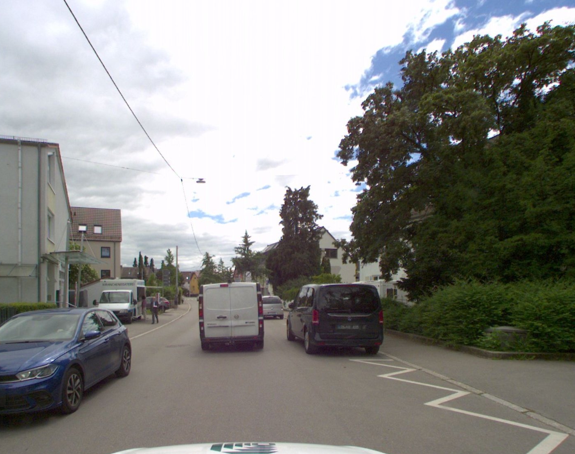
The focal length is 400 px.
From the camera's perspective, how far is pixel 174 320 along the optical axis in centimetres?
2739

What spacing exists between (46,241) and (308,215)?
31375 millimetres

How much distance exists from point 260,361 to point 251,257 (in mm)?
33859

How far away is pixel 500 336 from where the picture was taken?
9703 mm

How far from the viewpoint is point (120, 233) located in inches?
1878

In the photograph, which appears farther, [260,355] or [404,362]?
[260,355]

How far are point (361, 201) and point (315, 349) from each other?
851 cm

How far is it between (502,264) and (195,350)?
10562mm

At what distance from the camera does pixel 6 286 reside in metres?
16.8

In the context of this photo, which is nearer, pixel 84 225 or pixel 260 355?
pixel 260 355

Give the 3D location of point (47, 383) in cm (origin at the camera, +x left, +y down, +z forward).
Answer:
(329, 209, 481)

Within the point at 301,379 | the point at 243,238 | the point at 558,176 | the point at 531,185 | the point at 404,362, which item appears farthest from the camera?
the point at 243,238

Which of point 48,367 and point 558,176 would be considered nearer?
point 48,367

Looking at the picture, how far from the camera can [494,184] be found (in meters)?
12.7

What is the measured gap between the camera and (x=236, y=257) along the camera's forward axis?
4176cm

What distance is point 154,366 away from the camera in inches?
324

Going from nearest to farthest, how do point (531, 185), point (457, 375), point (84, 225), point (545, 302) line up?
point (457, 375) < point (545, 302) < point (531, 185) < point (84, 225)

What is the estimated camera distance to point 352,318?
9.94 m

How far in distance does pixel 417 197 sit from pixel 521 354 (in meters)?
7.07

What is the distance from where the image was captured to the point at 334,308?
1000cm

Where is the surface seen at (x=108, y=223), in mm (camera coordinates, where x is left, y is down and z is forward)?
(22904, -517, 48736)

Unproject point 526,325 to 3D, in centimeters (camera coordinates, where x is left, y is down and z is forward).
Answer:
(-543, 230, 967)

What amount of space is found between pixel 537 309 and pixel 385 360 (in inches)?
145
